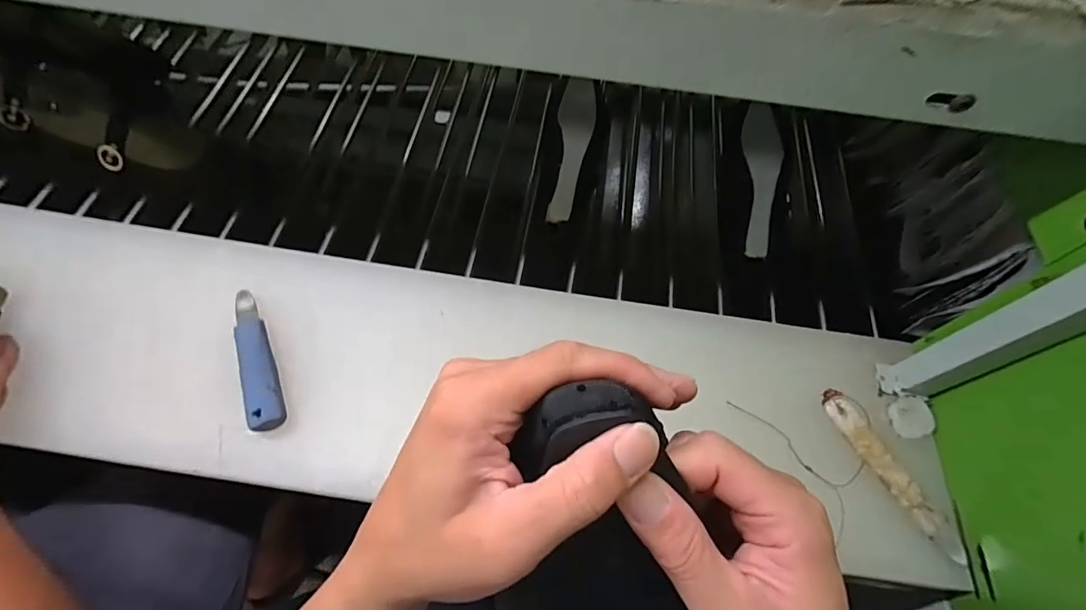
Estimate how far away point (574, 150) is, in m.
0.630
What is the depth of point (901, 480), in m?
0.443
